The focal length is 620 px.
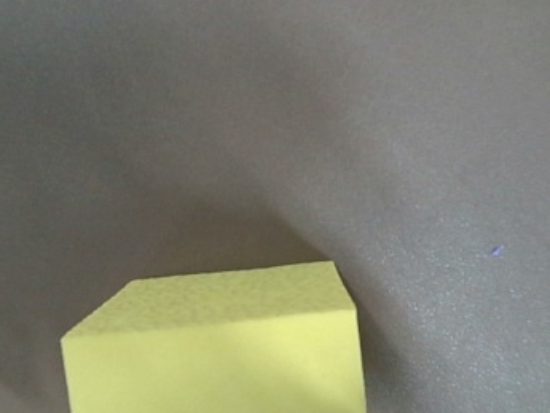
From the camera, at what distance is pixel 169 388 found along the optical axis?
4.77 inches

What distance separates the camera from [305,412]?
0.120m

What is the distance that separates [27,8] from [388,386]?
150mm

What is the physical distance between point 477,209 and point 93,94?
114 mm

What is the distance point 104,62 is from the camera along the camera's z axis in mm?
174

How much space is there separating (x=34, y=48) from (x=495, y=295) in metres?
0.149

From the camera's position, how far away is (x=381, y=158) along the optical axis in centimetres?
17.6

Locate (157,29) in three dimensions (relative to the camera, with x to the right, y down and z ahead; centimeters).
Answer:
(-3.3, -4.9, 17.3)

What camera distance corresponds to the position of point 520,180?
0.578 feet

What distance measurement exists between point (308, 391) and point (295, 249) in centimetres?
6.3

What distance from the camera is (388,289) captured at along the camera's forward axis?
0.587ft

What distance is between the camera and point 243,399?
0.396ft

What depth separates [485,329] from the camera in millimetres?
180

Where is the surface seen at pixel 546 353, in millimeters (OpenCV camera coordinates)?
(80, 43, 180)

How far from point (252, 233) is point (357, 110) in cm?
4.6

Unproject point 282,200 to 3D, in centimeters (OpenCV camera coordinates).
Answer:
(0.2, -0.2, 17.7)

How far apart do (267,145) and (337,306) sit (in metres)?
0.066

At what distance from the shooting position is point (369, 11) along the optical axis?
0.173 meters
